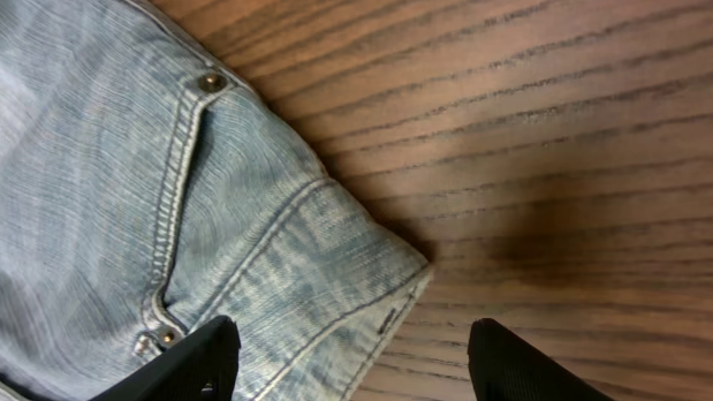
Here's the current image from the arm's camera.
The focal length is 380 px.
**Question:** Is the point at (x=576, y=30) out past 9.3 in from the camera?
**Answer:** No

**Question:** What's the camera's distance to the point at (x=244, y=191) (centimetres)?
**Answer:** 13.6 cm.

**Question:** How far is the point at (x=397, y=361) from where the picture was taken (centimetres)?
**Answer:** Roughly 13.6 cm.

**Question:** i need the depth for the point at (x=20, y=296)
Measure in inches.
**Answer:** The point at (x=20, y=296) sits about 8.5 in away.

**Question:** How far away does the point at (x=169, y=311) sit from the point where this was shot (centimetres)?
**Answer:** The camera is 15.4 cm from the point at (x=169, y=311).

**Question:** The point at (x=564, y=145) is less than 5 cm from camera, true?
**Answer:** No

